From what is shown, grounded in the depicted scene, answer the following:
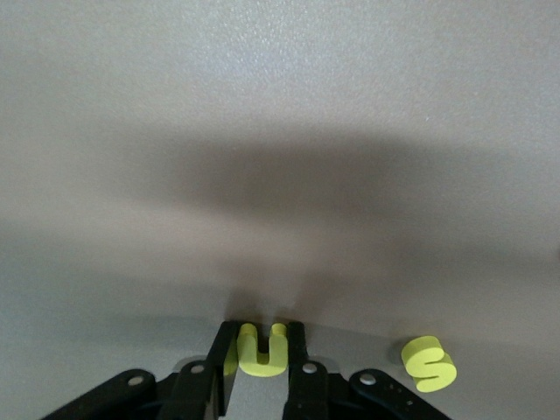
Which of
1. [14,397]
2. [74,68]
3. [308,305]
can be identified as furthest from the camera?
[14,397]

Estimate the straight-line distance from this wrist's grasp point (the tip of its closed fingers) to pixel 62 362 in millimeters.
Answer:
100

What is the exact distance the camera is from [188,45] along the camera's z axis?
0.385ft

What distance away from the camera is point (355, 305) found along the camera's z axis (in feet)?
0.49

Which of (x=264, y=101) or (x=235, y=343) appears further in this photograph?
(x=235, y=343)

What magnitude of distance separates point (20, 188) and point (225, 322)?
0.10 m

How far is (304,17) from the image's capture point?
0.371 ft

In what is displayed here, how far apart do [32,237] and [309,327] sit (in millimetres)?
127

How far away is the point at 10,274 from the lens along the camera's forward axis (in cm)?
15.1

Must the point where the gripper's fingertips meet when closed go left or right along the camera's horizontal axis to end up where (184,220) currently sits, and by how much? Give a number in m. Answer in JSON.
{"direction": "left", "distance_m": 0.030}

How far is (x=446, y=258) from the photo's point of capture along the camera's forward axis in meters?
0.14

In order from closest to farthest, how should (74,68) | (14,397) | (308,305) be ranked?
(74,68)
(308,305)
(14,397)

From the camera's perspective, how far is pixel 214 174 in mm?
132

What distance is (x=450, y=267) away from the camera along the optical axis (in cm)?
14.0

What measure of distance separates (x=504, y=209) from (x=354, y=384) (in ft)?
0.29

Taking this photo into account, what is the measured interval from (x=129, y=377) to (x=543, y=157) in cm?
16.5

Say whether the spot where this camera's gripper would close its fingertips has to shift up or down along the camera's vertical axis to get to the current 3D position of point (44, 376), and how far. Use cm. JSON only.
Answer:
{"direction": "down", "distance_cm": 2.0}

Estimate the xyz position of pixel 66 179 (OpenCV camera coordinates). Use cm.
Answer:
(-8.7, -1.4, 13.6)

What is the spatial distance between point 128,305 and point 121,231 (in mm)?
37

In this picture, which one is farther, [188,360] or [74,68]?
[188,360]

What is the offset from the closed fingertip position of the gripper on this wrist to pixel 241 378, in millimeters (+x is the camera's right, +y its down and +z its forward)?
(-10, 18, 1)

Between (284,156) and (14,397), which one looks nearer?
(284,156)

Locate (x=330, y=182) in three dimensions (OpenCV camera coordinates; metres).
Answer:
(0.018, -0.012, 0.131)

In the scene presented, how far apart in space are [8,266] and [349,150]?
157mm

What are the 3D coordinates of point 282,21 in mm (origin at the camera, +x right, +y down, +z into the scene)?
(0, -65, 114)

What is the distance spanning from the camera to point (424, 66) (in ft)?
0.38

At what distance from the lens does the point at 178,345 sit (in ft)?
0.53
